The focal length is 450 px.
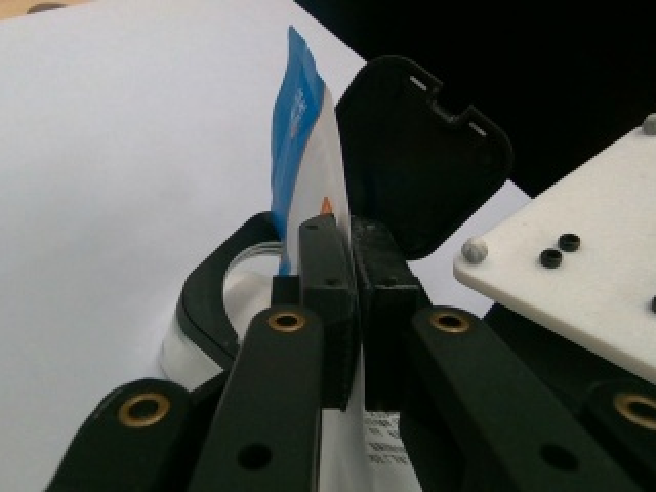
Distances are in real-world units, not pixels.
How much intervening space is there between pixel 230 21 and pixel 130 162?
0.687ft

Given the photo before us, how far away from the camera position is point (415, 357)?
7.4cm

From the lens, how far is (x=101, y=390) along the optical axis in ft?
0.68

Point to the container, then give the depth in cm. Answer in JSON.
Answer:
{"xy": [214, 298], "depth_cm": 17.2}

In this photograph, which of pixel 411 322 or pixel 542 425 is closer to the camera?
pixel 542 425

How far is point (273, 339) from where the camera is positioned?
2.79 inches

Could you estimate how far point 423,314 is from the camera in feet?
0.26

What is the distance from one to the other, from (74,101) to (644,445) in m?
0.34

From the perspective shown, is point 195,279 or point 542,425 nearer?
point 542,425

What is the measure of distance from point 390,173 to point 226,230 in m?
0.13

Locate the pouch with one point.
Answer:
(308,175)

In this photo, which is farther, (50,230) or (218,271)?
(50,230)

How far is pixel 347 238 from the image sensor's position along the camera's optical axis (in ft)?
0.35

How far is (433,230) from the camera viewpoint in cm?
19.8

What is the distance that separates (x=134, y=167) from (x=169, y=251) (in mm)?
67

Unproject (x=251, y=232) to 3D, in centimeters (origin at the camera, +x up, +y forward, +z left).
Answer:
(0.6, 19.5, 3.4)

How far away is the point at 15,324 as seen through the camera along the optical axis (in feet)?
0.68

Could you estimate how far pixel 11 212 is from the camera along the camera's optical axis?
234mm

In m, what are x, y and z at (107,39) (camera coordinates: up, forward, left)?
(0.162, 0.335, 0.173)
